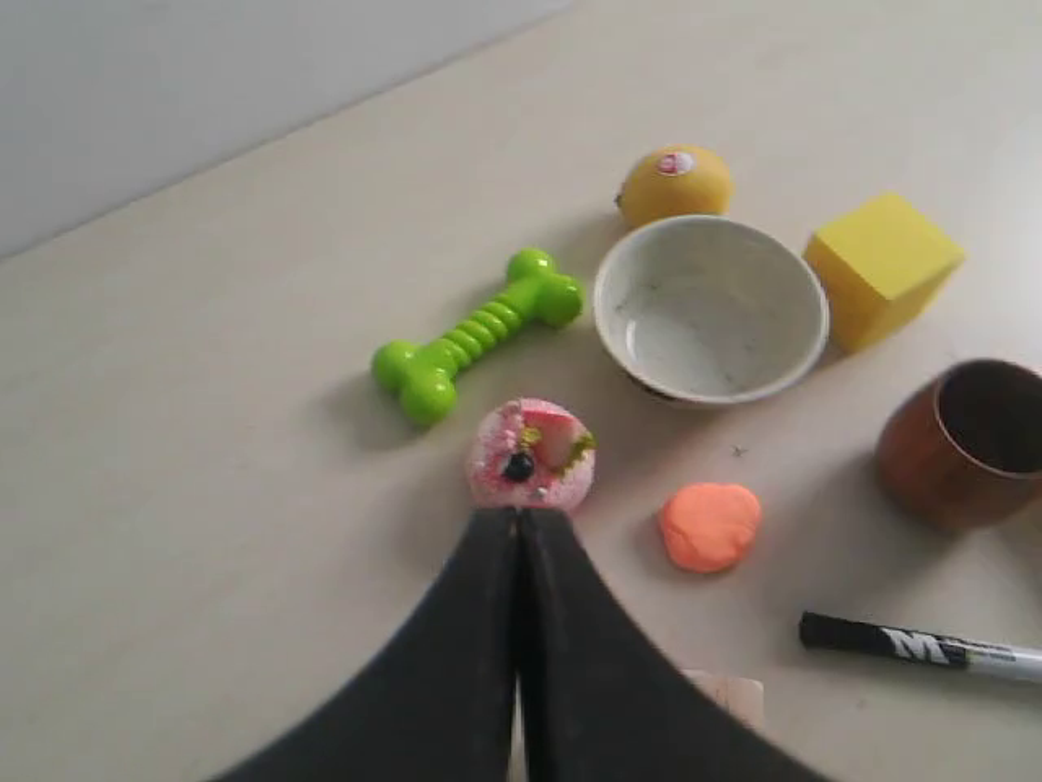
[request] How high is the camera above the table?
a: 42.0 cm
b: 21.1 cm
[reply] a
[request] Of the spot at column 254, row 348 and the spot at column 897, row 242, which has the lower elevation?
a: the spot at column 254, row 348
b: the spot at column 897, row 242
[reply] a
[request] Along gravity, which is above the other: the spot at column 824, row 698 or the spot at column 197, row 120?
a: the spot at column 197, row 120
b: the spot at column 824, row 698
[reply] a
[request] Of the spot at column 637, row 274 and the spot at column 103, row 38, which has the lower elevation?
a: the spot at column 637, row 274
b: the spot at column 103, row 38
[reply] a
